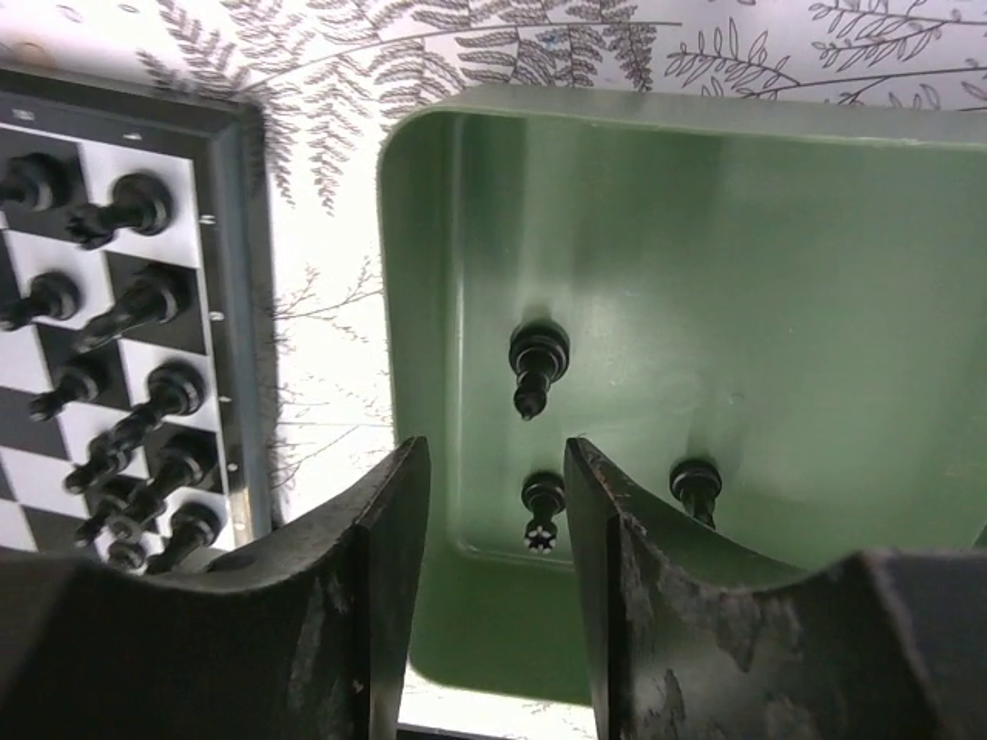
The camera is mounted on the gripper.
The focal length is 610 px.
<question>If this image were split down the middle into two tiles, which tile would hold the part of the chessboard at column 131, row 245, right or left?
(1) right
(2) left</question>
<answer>(2) left</answer>
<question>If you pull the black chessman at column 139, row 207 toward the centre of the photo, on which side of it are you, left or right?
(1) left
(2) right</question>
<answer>(2) right</answer>
